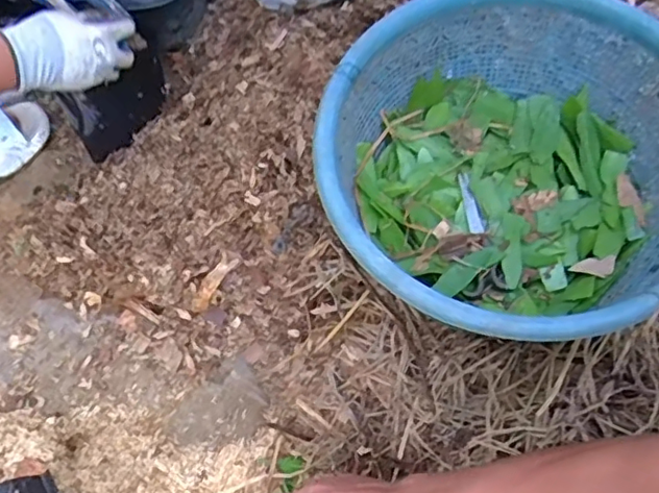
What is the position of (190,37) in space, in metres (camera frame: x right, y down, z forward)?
(-0.264, -0.386, 1.229)

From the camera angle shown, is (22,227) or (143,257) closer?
(143,257)

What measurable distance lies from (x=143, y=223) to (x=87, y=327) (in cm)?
17.1

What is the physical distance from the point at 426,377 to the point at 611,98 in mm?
359

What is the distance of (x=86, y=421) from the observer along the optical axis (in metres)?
0.761

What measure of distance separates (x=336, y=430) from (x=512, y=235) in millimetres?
285

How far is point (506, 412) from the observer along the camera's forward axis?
60.7cm

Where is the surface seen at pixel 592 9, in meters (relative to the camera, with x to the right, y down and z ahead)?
(0.260, -0.228, 0.637)

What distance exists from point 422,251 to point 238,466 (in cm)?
33.9

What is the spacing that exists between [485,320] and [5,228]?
80.5cm

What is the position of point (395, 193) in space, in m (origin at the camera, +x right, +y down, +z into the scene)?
(0.071, -0.052, 0.659)

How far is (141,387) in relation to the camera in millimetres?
788

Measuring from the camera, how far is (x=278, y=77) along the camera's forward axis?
35.82 inches

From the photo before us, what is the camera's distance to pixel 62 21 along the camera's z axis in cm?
77.1

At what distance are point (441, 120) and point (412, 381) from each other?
28.8 centimetres

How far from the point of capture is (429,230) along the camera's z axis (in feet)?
2.042

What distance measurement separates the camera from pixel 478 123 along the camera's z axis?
689mm

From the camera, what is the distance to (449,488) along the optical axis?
477 millimetres

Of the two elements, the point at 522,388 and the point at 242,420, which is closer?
the point at 522,388

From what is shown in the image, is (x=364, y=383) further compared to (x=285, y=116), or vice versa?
(x=285, y=116)

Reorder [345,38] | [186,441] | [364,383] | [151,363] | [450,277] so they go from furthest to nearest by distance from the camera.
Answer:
1. [345,38]
2. [151,363]
3. [186,441]
4. [364,383]
5. [450,277]

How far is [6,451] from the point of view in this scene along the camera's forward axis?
637 millimetres

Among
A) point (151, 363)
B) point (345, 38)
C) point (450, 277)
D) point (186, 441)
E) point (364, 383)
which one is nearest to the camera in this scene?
point (450, 277)
